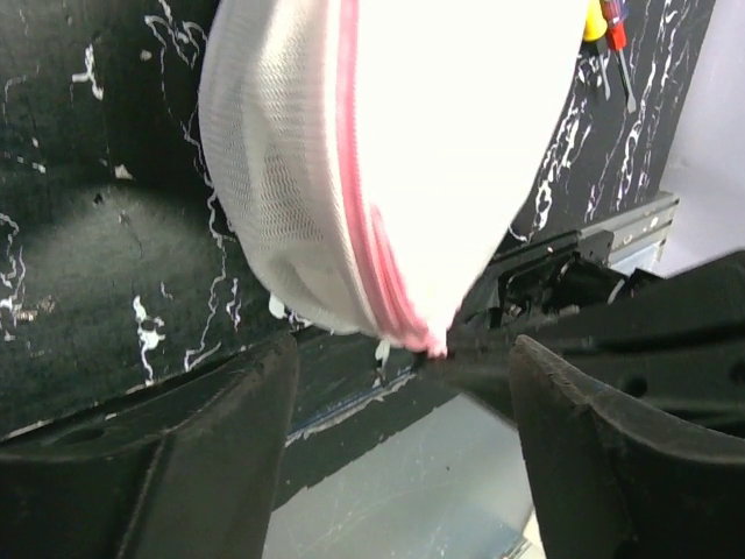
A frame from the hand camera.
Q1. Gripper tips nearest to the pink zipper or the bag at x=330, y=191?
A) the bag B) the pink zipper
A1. B

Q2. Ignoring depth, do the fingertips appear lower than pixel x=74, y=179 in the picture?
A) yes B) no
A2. A

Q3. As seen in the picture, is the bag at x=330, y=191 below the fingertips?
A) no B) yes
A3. A

